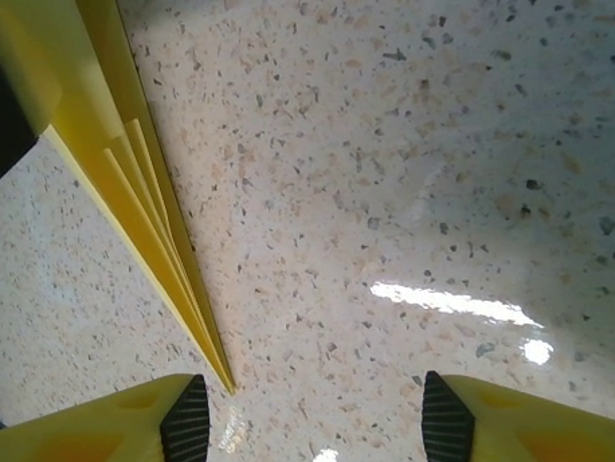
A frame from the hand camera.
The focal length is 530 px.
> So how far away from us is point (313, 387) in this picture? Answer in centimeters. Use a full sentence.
Along the camera's viewing axis, point (313, 387) is 15.5 centimeters out.
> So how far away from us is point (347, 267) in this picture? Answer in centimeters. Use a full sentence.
Along the camera's viewing axis, point (347, 267) is 13.4 centimeters out.
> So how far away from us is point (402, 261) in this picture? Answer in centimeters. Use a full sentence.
Along the camera's viewing axis, point (402, 261) is 12.2 centimeters out.
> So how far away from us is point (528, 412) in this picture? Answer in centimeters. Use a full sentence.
Along the camera's viewing axis, point (528, 412) is 7.4 centimeters out.
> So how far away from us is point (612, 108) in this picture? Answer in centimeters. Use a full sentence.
Along the camera's viewing axis, point (612, 108) is 8.6 centimeters out.
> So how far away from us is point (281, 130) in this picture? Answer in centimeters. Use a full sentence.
Along the camera's viewing axis, point (281, 130) is 13.6 centimeters out.
